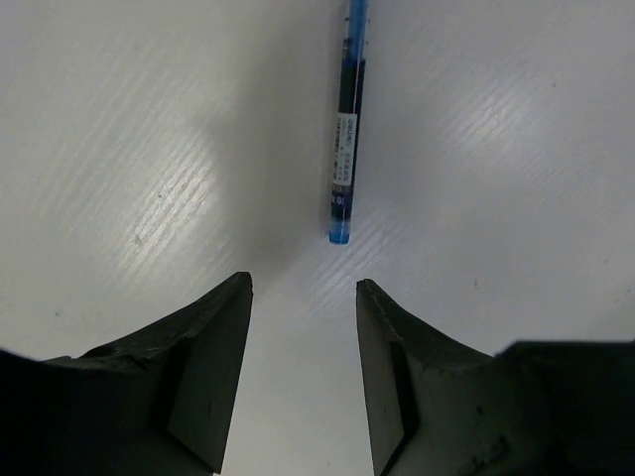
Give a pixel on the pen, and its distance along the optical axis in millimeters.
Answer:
[345, 129], 161 millimeters

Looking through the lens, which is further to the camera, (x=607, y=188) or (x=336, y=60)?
(x=607, y=188)

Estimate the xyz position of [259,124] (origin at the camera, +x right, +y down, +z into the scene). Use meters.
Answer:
(-0.024, -0.049, 0.163)

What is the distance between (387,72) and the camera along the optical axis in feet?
0.529

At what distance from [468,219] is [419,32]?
8.7cm

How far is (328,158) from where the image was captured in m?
0.172

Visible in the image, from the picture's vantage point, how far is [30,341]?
187 mm

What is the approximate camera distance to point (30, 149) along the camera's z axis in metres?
0.157

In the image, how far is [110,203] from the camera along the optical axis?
168 millimetres

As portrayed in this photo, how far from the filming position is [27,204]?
0.165 metres

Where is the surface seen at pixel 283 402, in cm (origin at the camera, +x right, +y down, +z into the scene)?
(-1.9, 9.0, 21.7)

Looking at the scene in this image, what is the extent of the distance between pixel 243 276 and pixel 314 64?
0.089 m

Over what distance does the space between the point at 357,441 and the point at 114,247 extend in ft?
0.580

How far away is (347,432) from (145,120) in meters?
0.200

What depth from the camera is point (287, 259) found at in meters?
0.187

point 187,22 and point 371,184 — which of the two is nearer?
point 187,22

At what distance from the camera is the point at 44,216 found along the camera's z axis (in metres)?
0.167

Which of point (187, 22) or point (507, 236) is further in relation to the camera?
point (507, 236)
